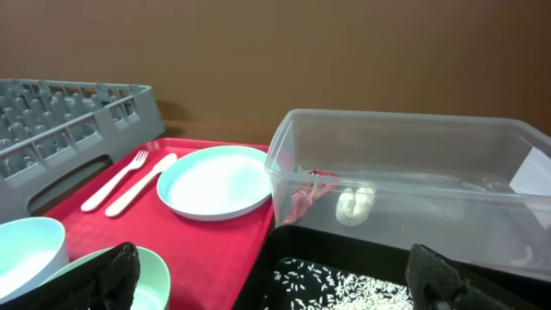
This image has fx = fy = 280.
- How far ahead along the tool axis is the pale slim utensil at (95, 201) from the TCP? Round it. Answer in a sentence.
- To be level with the pale slim utensil at (95, 201), the gripper must still advance 26 cm.
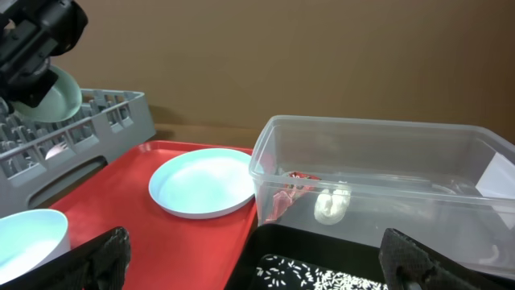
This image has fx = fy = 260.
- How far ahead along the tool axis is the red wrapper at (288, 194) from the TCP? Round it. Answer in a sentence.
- To be level with the red wrapper at (288, 194), the gripper must still advance 16 cm.
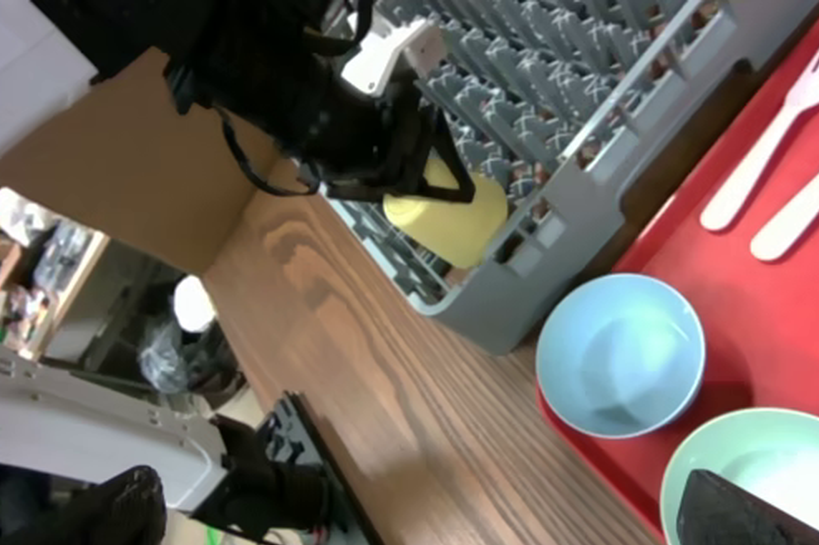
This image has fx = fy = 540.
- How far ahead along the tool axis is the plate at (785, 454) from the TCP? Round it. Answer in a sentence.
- To be level with the plate at (785, 454), the gripper must still advance 19 cm.
